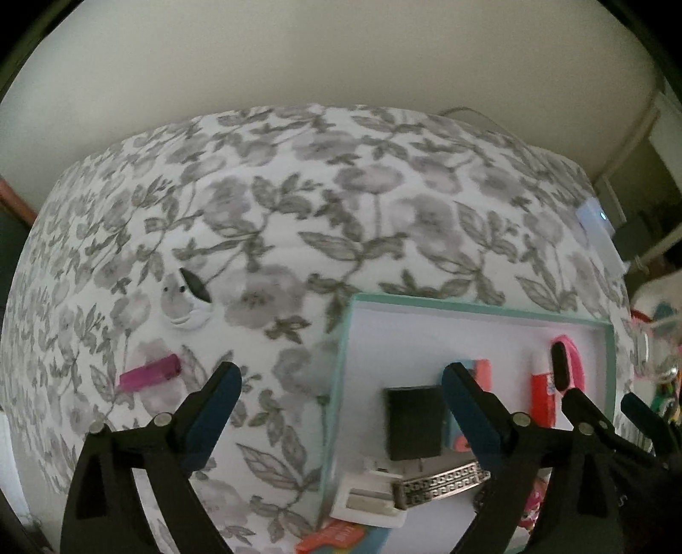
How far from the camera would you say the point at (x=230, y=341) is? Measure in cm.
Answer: 20.0 centimeters
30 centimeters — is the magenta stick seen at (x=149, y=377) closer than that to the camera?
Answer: yes
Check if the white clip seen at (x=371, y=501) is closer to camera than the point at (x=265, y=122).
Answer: yes
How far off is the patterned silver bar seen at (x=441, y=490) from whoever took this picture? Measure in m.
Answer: 0.127 meters
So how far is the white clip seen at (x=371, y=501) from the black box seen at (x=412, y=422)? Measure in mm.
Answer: 63 millimeters
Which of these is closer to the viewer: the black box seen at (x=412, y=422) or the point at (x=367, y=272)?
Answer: the black box seen at (x=412, y=422)
